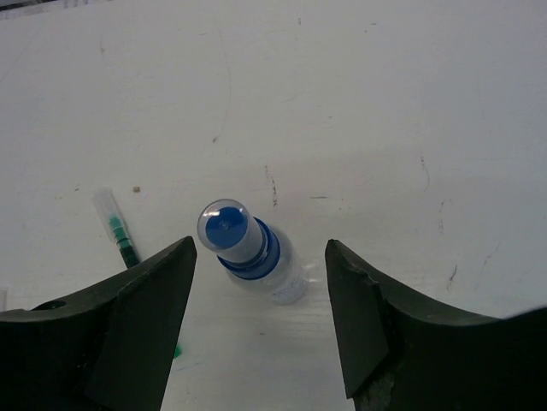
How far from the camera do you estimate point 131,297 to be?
82 mm

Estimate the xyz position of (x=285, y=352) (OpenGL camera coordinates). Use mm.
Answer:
(7, -88, -207)

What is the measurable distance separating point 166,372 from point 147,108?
24.1 centimetres

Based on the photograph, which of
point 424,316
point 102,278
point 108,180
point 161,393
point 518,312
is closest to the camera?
point 424,316

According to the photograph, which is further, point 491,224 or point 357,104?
point 357,104

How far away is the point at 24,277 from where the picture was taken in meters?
0.26

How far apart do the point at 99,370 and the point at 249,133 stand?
218 mm

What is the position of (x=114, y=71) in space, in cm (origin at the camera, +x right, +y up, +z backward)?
(-14.9, 13.1, -31.2)

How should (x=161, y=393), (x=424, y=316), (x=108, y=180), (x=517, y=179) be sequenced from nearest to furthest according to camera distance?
1. (x=424, y=316)
2. (x=161, y=393)
3. (x=517, y=179)
4. (x=108, y=180)

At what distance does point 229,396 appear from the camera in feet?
0.67

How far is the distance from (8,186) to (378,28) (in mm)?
345

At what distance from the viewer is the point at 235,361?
0.690 feet

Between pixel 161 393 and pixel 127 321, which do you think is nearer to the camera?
pixel 127 321

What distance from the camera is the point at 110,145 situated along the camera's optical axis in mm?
284

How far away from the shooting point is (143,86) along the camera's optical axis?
0.30 meters

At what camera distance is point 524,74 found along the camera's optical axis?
238 millimetres

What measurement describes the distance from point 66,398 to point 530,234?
243 mm

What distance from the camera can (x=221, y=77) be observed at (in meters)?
0.29

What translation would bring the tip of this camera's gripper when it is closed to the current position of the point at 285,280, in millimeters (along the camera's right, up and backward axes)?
(11, -15, -3)

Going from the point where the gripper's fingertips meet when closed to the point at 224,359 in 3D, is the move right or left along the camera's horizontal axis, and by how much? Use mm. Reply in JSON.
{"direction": "left", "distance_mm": 25}

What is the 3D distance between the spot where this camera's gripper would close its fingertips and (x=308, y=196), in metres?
0.10

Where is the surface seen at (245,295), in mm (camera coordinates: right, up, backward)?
(-19, -57, -223)

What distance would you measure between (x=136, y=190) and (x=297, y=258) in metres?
0.14

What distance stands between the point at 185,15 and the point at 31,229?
23.8 cm

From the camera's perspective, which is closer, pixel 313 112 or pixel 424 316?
pixel 424 316

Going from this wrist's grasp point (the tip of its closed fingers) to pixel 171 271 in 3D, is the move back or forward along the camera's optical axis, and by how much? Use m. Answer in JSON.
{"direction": "back", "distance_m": 0.036}

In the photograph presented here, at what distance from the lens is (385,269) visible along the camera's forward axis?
212mm
